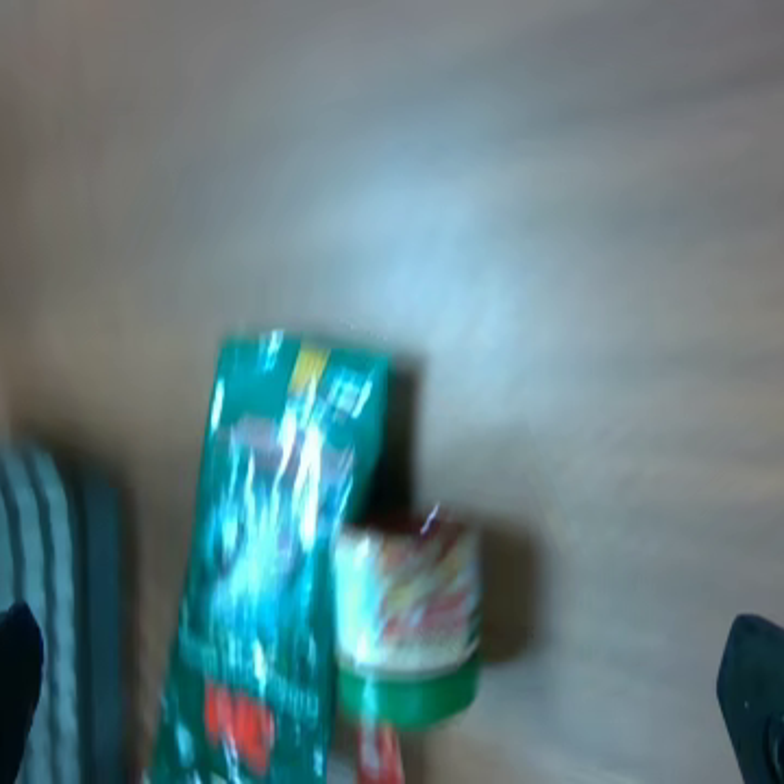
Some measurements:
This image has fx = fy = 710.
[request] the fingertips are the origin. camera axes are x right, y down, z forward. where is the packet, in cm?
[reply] (-4.7, -0.9, 28.6)
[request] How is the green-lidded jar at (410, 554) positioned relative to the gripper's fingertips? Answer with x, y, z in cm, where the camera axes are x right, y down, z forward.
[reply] (1.3, 3.6, 20.8)
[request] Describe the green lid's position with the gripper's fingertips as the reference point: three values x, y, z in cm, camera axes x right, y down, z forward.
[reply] (0.8, 10.3, 21.3)
